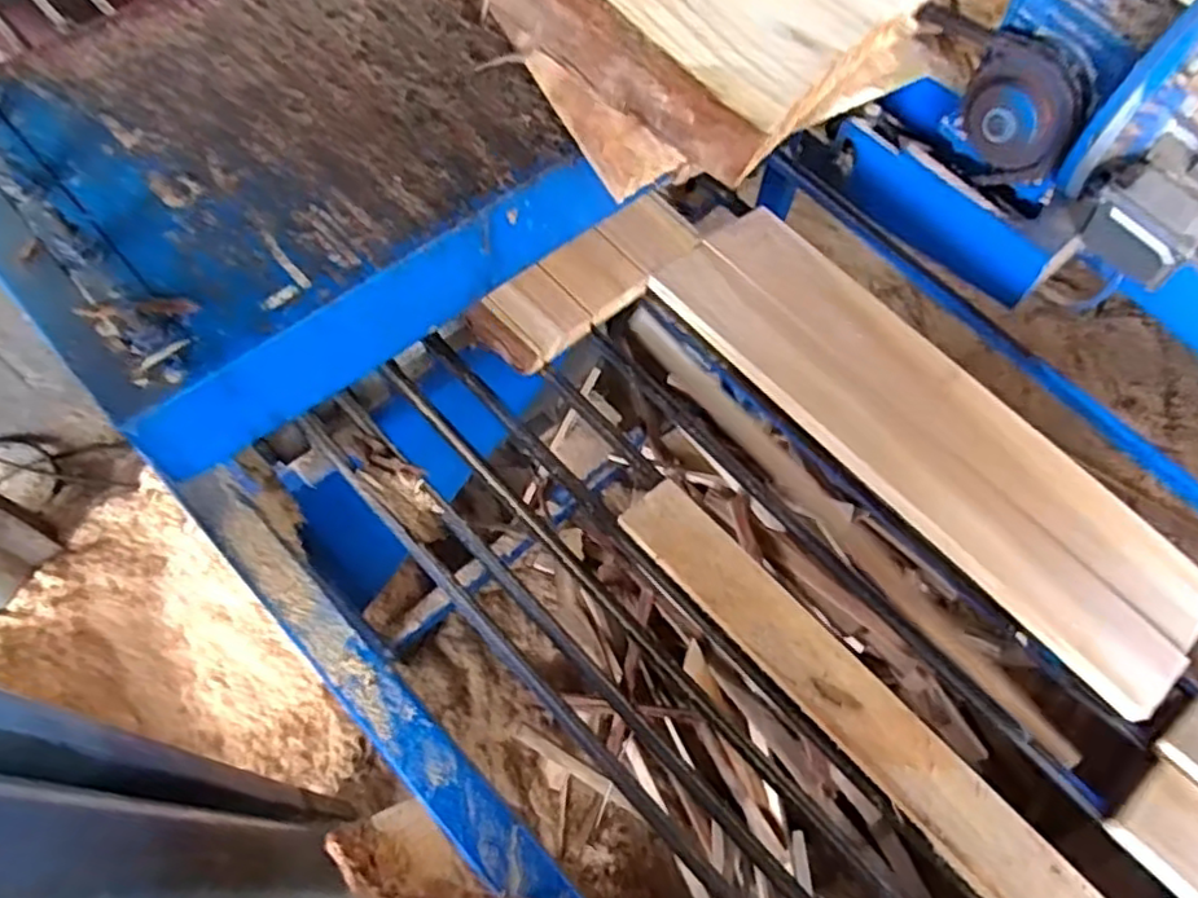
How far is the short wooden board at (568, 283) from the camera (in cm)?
64.9
